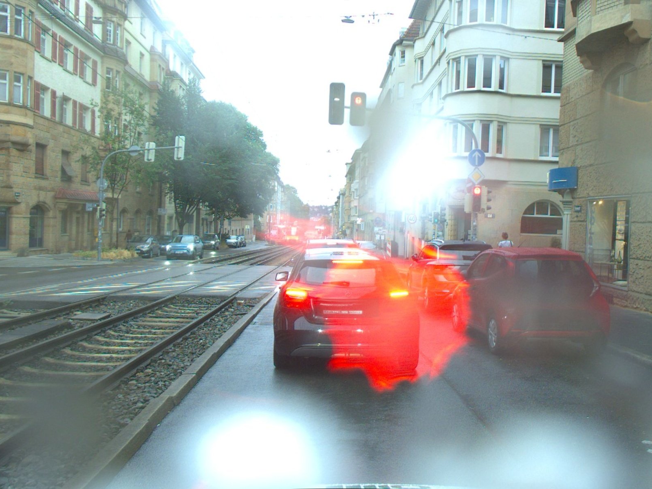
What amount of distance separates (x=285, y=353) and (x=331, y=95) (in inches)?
608

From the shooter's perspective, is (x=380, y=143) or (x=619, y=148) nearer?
(x=619, y=148)

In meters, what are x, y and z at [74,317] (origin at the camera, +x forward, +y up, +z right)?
(12.48, -1.31, -4.71)

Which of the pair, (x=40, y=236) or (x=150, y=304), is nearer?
(x=150, y=304)

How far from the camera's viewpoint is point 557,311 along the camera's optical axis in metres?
8.93

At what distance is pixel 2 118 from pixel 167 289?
21270mm

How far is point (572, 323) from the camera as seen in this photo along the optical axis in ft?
29.3

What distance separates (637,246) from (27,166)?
1252 inches

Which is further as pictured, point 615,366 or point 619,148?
point 619,148

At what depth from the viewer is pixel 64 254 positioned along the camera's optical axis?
41835mm

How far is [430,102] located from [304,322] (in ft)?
128

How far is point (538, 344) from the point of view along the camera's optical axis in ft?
29.8

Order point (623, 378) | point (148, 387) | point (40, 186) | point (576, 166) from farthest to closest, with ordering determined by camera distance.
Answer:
point (40, 186), point (576, 166), point (623, 378), point (148, 387)

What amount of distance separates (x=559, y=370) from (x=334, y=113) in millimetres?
15138

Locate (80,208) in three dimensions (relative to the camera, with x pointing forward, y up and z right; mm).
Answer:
(42645, 2243, -15764)

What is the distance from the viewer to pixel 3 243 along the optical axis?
117 feet

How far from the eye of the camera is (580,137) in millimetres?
17811

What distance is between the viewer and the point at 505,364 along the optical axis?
28.9ft

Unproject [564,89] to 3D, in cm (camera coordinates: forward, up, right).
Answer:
(1914, 436, 702)

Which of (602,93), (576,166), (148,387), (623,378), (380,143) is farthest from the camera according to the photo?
(380,143)

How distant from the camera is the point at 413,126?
49.3 metres

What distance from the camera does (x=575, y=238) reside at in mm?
18017

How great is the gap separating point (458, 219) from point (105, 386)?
29882 millimetres
